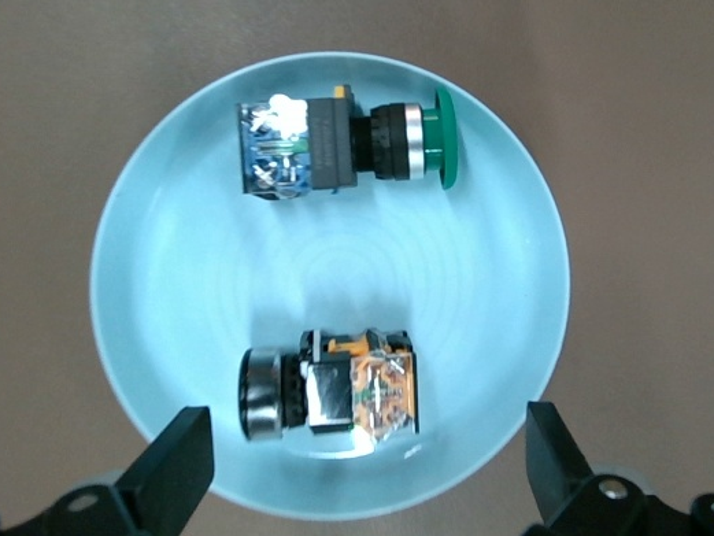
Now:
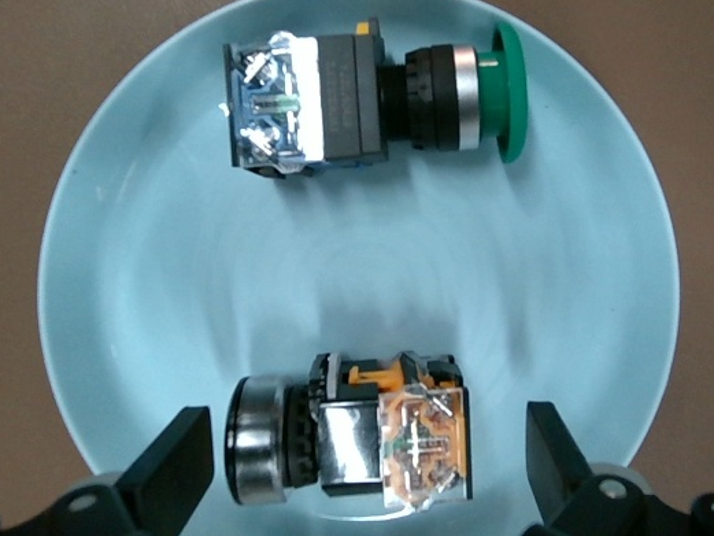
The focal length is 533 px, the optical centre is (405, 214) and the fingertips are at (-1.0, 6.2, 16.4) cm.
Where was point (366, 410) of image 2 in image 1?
[341, 369]
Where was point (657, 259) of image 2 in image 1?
[555, 259]
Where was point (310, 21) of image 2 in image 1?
[299, 79]
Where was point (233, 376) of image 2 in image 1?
[240, 348]
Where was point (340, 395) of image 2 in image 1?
[322, 360]
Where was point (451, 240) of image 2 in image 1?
[405, 245]
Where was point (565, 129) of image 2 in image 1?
[490, 161]
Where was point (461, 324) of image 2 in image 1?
[412, 306]
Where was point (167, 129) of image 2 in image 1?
[187, 161]
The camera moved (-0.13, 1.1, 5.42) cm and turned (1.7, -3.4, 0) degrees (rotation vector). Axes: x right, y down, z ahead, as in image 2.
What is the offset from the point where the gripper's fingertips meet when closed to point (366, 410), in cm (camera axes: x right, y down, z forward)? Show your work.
Match in image 1: (341, 369)
Lens distortion: small
Corrected for the turn = (341, 369) rotated by (-1.7, 3.4, 0) degrees = (372, 385)
Shift in y = 385 − 410 = -25 px
Pixels from centre = 385 − 214 = 171 px
Depth = (focal length × move down − pixels from centre × move ahead) ÷ shift = (533 × 1.1 − 171 × 5.42) ÷ (-25) = (586.3 − 926.82) ÷ (-25) = -340.52 ÷ (-25) = 13.6 cm
Right of the camera = (x − centre x) × depth ÷ focal length = (366 − 405) × 13.6 ÷ 533 = -1.0 cm
Down from the camera = (y − centre y) × depth ÷ focal length = (410 − 214) × 13.6 ÷ 533 = 5.0 cm
From the fingertips = (right, down, depth) − fingertips = (-1.0, 5.0, 13.6) − (-1.0, 6.2, 16.4) = (0.0, -1.2, -2.8) cm
Would closing now pinch that exact spot? maybe
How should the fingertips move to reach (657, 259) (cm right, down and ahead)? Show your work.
Match in image 1: (555, 259)
Lens distortion: small
Corrected for the turn = (555, 259) rotated by (-1.7, 3.4, 0) degrees = (590, 276)
Shift in x = 590 − 657 = -67 px
Pixels from centre = 590 − 405 = 185 px
Depth = (focal length × move right − pixels from centre × move ahead) ÷ shift = (533 × (-0.13) − 185 × 5.42) ÷ (-67) = (-69.29 − 1002.7) ÷ (-67) = -1071.99 ÷ (-67) = 16.0 cm
Right of the camera = (x − centre x) × depth ÷ focal length = (657 − 405) × 16.0 ÷ 533 = 7.6 cm
Down from the camera = (y − centre y) × depth ÷ focal length = (259 − 214) × 16.0 ÷ 533 = 1.4 cm
From the fingertips = (right, down, depth) − fingertips = (7.6, 1.4, 16.0) − (-1.0, 6.2, 16.4) = (8.6, -4.8, -0.4) cm
Would closing now pinch that exact spot? no
